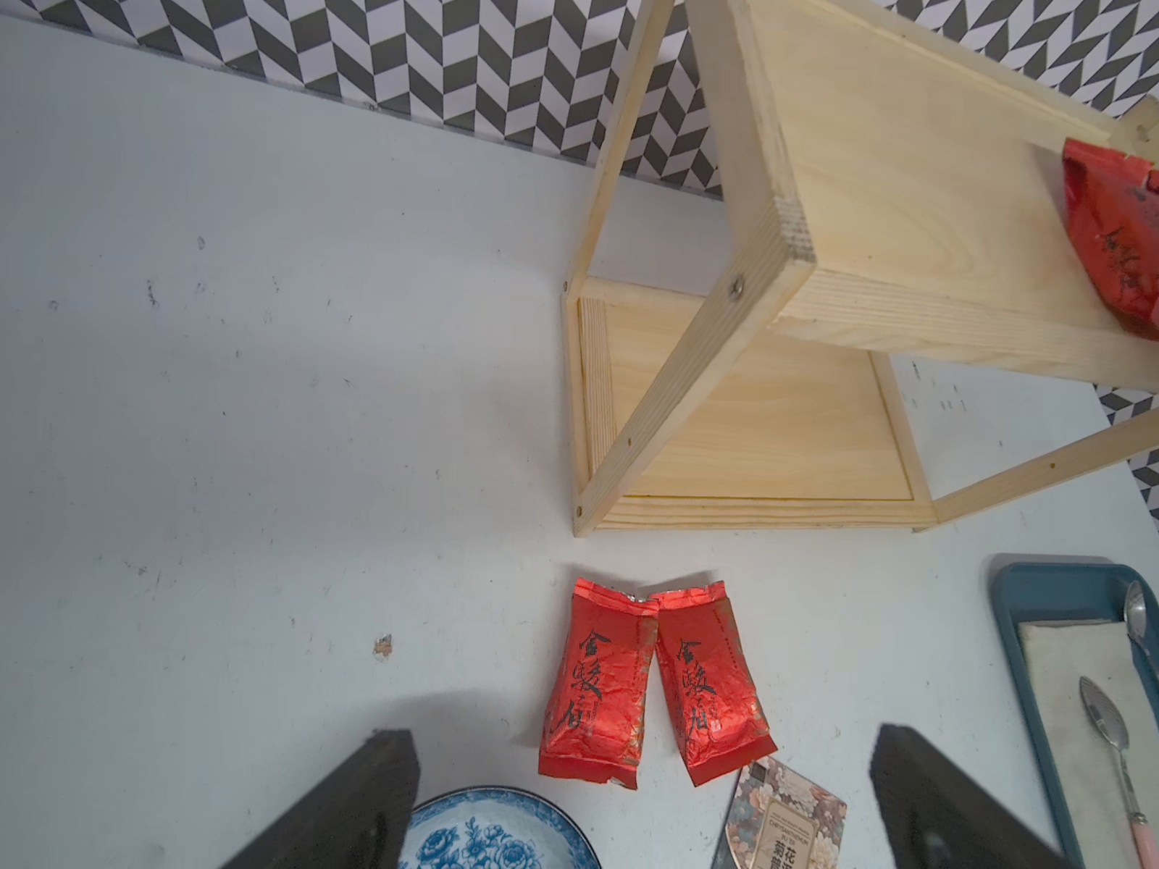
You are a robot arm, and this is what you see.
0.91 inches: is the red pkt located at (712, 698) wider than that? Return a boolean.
true

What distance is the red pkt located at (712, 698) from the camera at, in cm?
28.8 centimeters

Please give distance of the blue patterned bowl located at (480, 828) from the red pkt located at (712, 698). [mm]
139 millimeters

